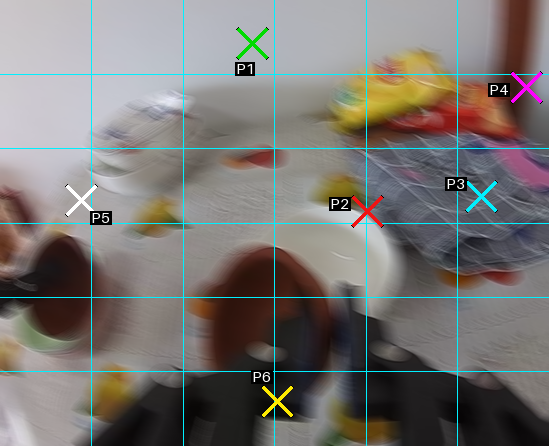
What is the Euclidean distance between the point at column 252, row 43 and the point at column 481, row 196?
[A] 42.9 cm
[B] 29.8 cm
A
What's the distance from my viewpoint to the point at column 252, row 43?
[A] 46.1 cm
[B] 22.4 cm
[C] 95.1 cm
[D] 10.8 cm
A
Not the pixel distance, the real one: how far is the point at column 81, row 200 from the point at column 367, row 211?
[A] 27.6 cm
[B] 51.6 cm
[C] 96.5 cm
B
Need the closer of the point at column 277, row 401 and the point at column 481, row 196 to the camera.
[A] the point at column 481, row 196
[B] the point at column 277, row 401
B
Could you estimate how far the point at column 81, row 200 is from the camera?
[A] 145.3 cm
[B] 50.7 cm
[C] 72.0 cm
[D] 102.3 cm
B
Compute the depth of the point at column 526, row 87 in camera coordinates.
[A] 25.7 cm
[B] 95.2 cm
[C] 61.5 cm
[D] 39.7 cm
D
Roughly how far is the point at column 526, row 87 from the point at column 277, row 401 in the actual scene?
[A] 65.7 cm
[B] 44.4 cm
A
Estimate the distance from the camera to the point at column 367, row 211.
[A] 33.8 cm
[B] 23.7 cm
A
